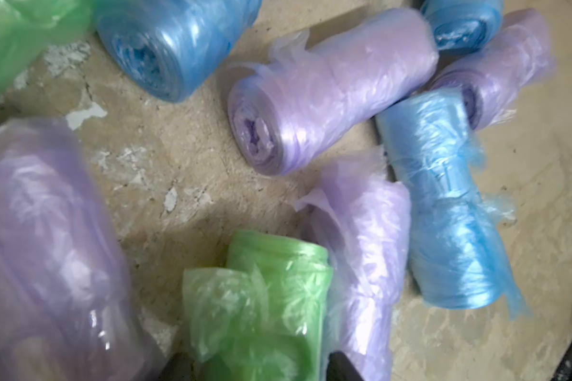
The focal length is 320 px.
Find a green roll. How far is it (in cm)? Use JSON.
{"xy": [257, 303], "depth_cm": 9.7}
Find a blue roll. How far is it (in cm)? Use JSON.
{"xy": [174, 18], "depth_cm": 9.0}
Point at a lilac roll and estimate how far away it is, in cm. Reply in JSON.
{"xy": [321, 88], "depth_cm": 11.5}
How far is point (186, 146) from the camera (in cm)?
12.3
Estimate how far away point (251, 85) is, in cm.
10.9
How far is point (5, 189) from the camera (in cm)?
7.2
